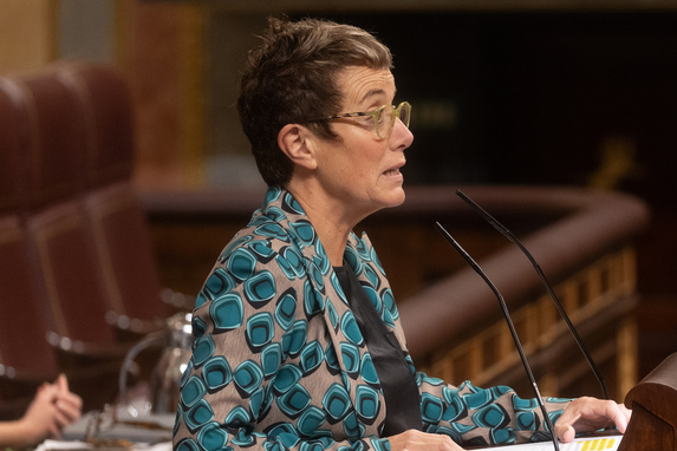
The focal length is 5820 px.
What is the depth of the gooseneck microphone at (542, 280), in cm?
785.5
